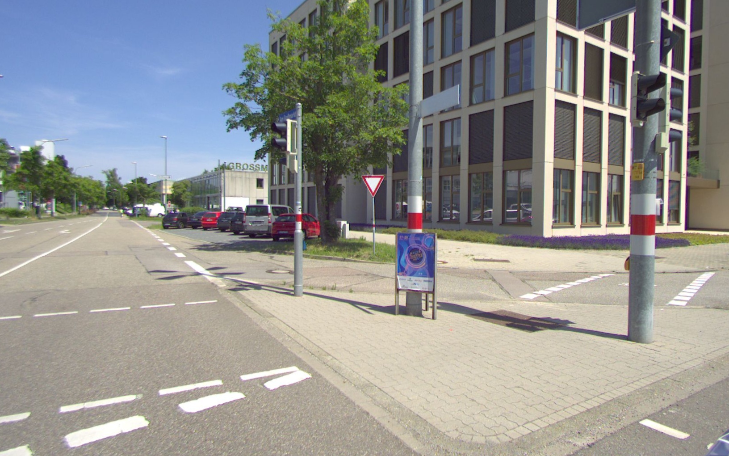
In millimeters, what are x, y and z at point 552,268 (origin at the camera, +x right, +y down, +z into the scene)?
(5996, 1214, 13980)

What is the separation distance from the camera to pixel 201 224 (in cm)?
3477

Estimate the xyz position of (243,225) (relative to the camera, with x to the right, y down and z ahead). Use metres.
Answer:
(-6.91, -0.13, 25.48)

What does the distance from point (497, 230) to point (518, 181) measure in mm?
2906

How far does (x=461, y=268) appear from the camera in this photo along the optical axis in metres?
13.8

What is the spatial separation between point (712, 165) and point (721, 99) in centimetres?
577

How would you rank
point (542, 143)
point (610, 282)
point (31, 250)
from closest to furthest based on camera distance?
point (610, 282) < point (31, 250) < point (542, 143)

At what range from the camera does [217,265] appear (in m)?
13.2

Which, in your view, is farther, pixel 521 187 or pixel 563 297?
pixel 521 187

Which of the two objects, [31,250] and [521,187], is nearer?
[31,250]

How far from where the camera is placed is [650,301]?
324 inches

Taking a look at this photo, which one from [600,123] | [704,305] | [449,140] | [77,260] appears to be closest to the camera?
[704,305]

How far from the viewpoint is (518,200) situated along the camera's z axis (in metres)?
24.6

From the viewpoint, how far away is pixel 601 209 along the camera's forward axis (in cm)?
2589

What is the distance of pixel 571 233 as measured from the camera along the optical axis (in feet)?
79.0

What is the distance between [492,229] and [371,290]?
18.3 m

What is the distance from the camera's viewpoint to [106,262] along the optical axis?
44.7ft

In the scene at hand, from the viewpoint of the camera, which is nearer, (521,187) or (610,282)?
(610,282)

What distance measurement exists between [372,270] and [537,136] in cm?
1497

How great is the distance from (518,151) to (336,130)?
12.2 meters

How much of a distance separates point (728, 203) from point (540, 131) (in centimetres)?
2901

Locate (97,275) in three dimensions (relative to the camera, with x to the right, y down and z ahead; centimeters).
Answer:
(-638, 109, 1080)

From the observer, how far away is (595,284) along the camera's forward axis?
34.1 feet
